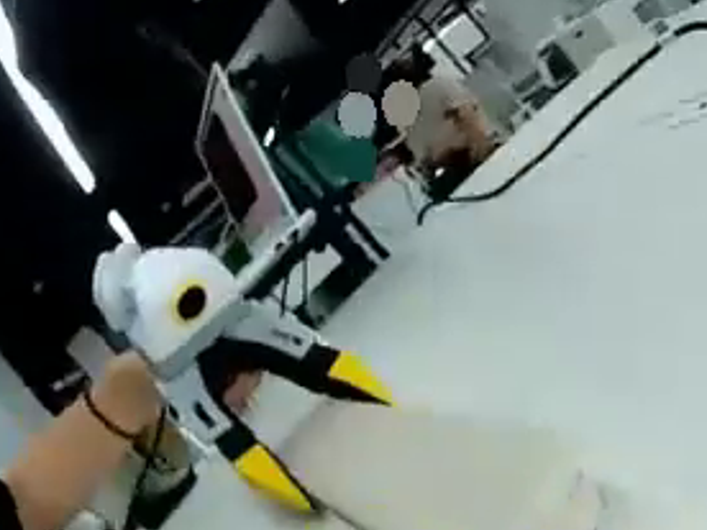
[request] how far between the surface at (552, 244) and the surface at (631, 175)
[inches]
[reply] About 3.1 inches.
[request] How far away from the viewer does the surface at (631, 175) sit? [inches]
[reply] About 13.5 inches.
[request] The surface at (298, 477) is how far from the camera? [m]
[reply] About 0.281 meters.
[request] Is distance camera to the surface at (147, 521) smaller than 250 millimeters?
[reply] No.
